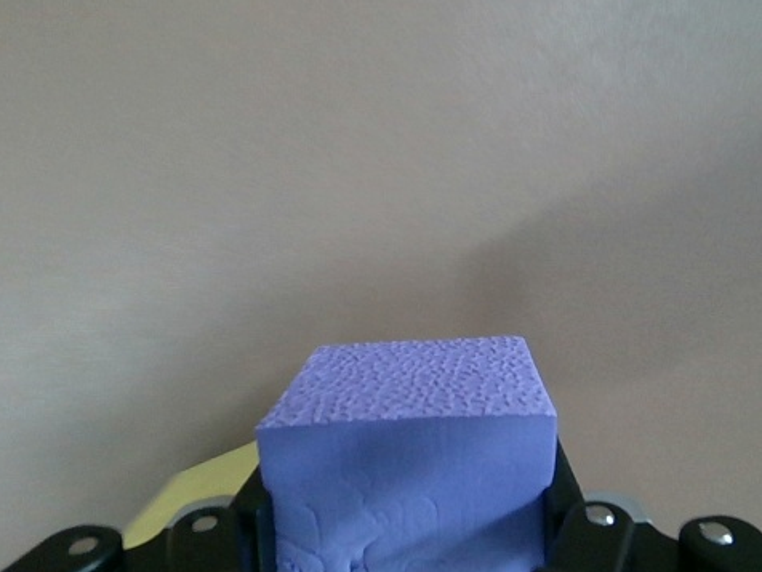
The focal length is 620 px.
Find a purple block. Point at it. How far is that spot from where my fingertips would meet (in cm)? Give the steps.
Where the fingertips would meet: at (417, 455), depth ≈ 16.4 cm
Purple block: at (407, 452), depth ≈ 12.5 cm
Forward = object depth - fingertip depth = 12.5 - 16.4 = -3.9 cm
Right of the fingertips ≈ 0.0 cm
Down from the fingertips ≈ -1.5 cm
Straight-line distance = sqrt(forward^2 + right^2 + down^2) = sqrt((-3.9)^2 + 0.0^2 + (-1.5)^2) = 4.2 cm
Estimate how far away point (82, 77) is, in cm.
25.2
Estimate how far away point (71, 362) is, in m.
0.266
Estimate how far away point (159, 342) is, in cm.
26.4
